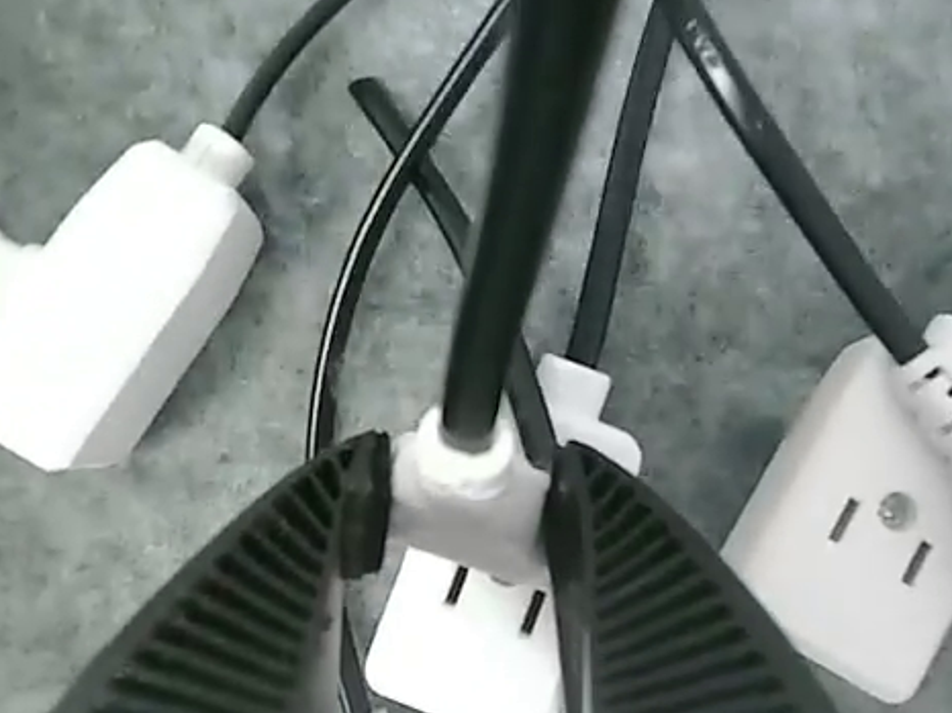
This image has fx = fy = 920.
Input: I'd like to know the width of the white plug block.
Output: The white plug block is approximately 2.9 cm in width.
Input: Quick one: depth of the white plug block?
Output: From where the picture was taken, the white plug block is about 13.3 cm away.
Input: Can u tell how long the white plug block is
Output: The estimate for the length of the white plug block is 5.8 cm.
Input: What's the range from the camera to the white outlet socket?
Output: Along the camera's viewing axis, the white outlet socket is 13.9 cm out.
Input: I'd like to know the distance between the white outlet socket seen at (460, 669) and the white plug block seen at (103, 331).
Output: The segment joining the white outlet socket and the white plug block has a length of 7.2 cm.
